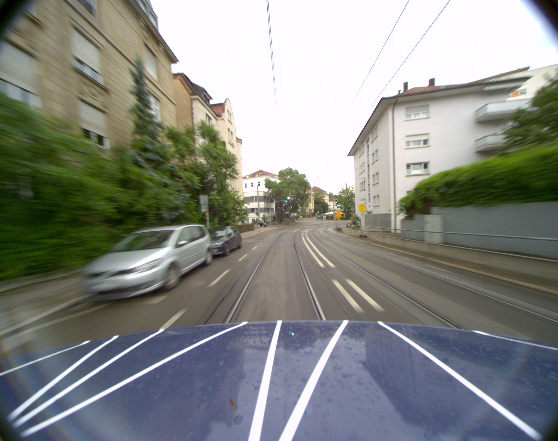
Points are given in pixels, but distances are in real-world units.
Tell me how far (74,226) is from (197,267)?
470 cm

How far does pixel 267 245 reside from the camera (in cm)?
1319

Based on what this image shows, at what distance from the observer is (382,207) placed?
23244 millimetres

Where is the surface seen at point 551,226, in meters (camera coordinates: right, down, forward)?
(7.94, 0.12, 5.72)

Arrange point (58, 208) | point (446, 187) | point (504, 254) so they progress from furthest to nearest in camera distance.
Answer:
1. point (446, 187)
2. point (504, 254)
3. point (58, 208)

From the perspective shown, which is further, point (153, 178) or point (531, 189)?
point (153, 178)

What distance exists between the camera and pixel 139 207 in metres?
8.92

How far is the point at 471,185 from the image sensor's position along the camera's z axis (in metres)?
8.10

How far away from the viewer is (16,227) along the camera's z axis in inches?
207

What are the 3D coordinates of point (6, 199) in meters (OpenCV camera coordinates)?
(-7.31, -0.63, 5.23)

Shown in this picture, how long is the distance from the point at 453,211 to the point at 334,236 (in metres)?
10.9

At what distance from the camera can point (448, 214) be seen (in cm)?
936

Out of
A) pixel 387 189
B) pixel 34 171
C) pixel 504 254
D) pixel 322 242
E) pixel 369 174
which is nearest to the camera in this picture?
pixel 34 171

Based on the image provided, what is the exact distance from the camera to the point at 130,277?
160 inches

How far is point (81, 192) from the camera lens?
6.20m

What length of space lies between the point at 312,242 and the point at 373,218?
9525 millimetres

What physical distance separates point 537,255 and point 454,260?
1978 millimetres

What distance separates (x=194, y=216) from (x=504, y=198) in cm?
1788

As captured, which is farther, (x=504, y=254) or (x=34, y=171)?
(x=504, y=254)

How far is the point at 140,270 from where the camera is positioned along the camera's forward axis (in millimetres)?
4176

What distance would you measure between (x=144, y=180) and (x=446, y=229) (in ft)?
49.9

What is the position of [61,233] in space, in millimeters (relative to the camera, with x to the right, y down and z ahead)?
(-6908, 358, 6201)
